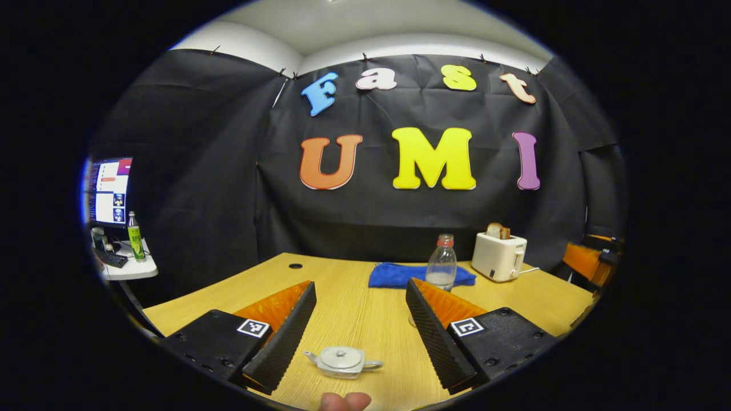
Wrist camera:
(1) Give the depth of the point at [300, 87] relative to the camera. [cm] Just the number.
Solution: 85.1
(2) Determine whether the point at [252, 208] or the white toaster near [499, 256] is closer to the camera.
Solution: white toaster near [499, 256]
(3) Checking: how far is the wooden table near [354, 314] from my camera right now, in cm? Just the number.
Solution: 33.8
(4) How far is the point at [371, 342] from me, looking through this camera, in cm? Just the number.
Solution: 23.8
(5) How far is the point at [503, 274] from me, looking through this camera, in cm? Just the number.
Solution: 39.7
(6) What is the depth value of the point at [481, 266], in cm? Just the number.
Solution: 50.9
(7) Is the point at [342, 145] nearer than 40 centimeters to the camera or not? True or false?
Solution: false
